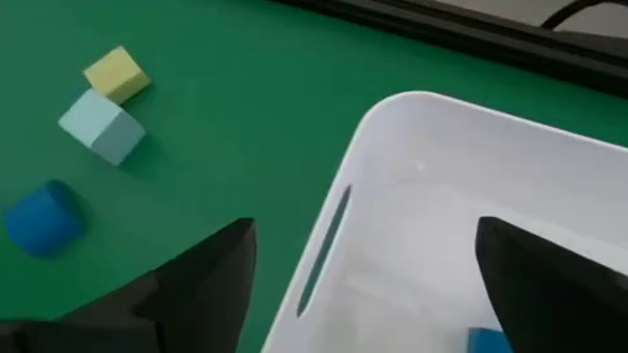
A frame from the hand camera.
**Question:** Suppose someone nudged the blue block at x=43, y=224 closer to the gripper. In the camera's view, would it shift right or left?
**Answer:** right

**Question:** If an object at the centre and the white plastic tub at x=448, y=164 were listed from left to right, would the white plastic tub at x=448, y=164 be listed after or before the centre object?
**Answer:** after

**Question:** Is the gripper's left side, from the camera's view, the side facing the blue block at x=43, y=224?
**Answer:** yes

